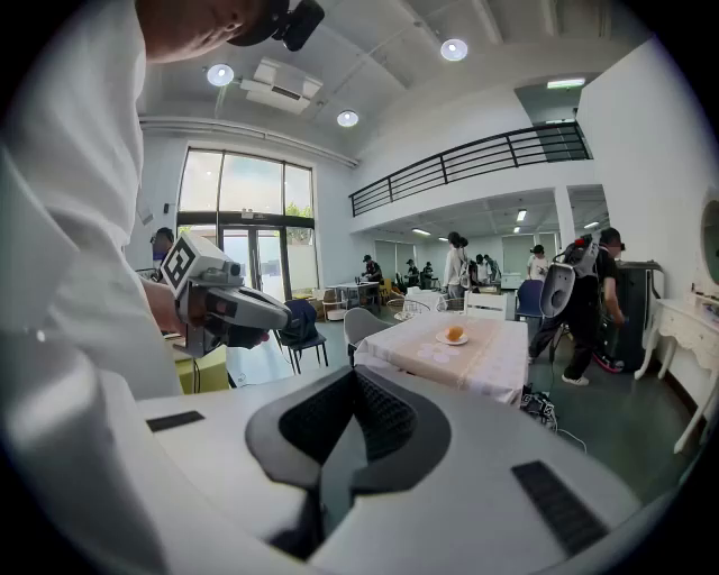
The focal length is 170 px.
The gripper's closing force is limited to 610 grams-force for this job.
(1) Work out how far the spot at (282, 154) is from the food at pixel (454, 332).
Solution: 18.4 feet
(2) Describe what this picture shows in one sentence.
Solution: A wide-angle view past a gripper's dark jaws shows a bright, high-ceilinged room with a balcony, where several people are busy around tables and chairs and someone close by on the left holds a gripper device with a black-and-white marker on it.
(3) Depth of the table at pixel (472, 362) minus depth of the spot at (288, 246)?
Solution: -12.7 feet
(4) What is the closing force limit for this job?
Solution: 610 grams-force
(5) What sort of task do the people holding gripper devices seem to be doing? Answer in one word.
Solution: Demonstration
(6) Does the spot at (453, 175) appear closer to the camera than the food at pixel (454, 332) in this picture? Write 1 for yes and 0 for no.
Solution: 0
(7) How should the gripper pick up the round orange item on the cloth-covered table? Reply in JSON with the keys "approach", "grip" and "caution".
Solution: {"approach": "from above, with the jaws open", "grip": "close gently on opposite sides", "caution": "avoid squeezing it hard or tipping the plate"}
